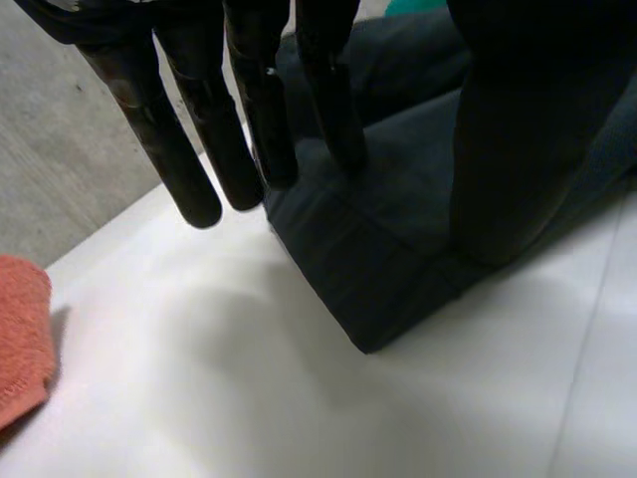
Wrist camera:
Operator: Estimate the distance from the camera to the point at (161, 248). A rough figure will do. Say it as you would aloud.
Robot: Twenty-nine centimetres.
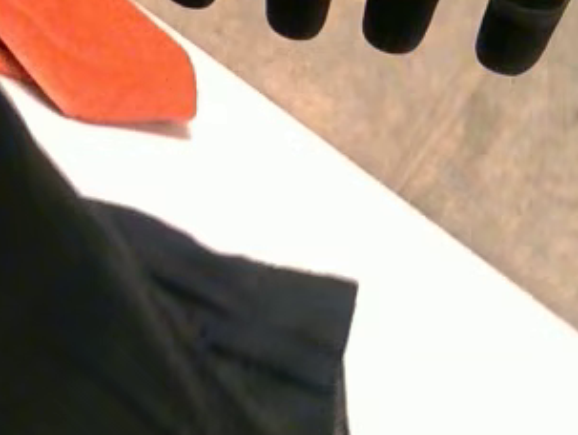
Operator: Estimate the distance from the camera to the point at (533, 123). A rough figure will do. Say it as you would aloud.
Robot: Seventy-three centimetres.
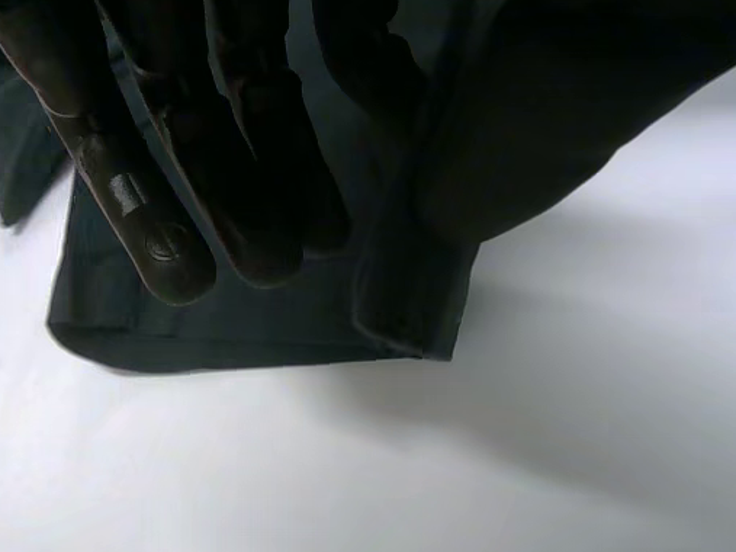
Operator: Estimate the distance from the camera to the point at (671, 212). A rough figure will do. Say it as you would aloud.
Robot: Eighteen centimetres.
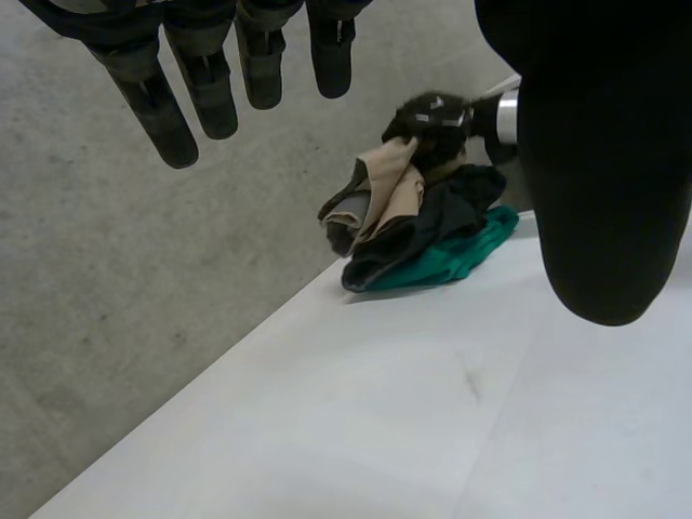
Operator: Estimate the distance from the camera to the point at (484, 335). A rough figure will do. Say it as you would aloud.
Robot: Forty-four centimetres.
